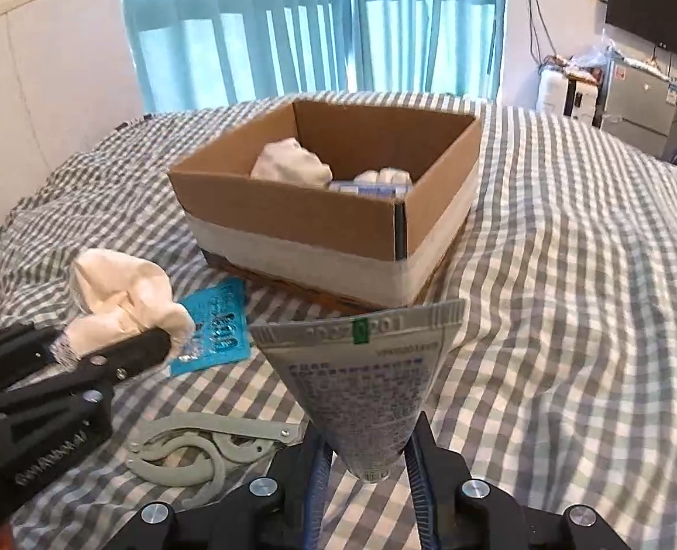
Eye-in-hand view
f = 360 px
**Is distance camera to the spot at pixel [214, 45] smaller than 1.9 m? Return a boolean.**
True

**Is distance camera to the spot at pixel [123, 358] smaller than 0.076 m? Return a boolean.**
False

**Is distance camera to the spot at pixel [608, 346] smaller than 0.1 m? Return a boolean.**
False

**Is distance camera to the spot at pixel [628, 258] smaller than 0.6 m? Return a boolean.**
True

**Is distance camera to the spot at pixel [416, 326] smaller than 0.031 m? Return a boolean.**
False

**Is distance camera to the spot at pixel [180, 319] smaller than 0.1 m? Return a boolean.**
False

